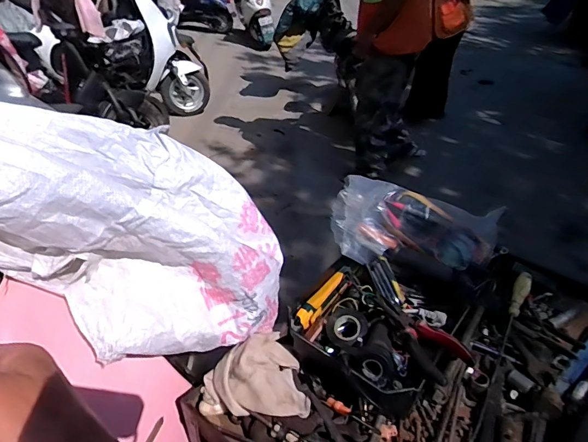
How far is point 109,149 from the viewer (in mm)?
476

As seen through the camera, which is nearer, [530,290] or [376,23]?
[530,290]

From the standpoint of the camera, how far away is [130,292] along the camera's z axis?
1.630ft

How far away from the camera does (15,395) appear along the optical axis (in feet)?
0.70

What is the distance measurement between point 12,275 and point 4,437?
11.34 inches

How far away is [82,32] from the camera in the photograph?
197.3 cm

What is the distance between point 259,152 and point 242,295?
7.097ft

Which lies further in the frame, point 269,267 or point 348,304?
point 348,304

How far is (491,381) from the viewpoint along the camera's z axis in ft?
1.90

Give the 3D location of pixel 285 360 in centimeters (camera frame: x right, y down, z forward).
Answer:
(-1.2, 20.4, 59.2)

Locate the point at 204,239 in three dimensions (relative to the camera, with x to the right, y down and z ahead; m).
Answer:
(-0.108, 0.022, 0.487)

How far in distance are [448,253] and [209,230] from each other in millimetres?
399

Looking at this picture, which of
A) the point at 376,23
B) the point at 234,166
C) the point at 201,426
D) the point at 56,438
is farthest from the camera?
the point at 234,166

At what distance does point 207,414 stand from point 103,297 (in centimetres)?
21.6

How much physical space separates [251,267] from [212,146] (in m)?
2.21

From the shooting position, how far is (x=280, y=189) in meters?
2.33

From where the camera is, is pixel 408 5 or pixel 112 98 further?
pixel 112 98

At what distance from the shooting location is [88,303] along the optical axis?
1.529 feet

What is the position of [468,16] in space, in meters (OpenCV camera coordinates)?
(0.999, -1.175, 2.316)

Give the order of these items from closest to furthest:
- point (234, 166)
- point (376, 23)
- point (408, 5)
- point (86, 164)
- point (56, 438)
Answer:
point (56, 438) → point (86, 164) → point (408, 5) → point (376, 23) → point (234, 166)

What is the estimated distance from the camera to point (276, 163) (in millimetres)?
2570

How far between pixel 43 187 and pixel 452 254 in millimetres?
573

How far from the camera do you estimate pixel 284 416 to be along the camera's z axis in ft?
1.70
